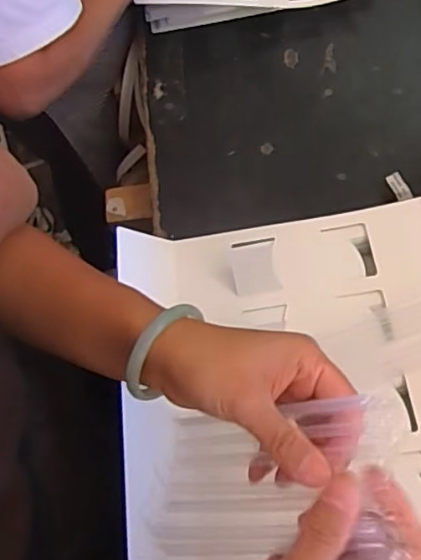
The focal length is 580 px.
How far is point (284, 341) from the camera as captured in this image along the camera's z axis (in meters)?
0.337

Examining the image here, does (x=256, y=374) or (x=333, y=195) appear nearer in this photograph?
(x=256, y=374)

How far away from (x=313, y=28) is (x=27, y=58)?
15.23 inches

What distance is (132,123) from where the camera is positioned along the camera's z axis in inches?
32.42

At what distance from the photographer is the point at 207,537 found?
346 millimetres

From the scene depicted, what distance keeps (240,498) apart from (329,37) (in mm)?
587

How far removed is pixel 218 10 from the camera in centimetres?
72.6

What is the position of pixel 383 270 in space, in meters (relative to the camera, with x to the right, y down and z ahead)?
(0.150, -0.009, 0.502)

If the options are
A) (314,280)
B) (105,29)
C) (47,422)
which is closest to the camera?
(47,422)

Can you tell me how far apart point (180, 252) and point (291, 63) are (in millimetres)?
334

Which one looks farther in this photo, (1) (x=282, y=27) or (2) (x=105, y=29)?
(1) (x=282, y=27)

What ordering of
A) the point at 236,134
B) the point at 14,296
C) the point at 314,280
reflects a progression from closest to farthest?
the point at 14,296 < the point at 314,280 < the point at 236,134

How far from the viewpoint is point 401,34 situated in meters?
0.709

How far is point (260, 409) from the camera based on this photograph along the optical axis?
321 mm

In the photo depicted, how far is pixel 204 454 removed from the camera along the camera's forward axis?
14.80 inches

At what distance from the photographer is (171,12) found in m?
0.726

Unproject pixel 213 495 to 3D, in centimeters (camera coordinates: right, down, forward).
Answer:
(0.3, 12.4, 35.8)

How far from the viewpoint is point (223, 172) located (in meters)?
0.667

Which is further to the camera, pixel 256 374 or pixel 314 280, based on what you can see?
pixel 314 280

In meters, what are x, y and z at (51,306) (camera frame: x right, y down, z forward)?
(-0.100, 0.016, 0.379)

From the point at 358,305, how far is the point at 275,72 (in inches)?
14.00

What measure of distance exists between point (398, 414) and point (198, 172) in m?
0.346

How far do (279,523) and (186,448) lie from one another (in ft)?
0.282
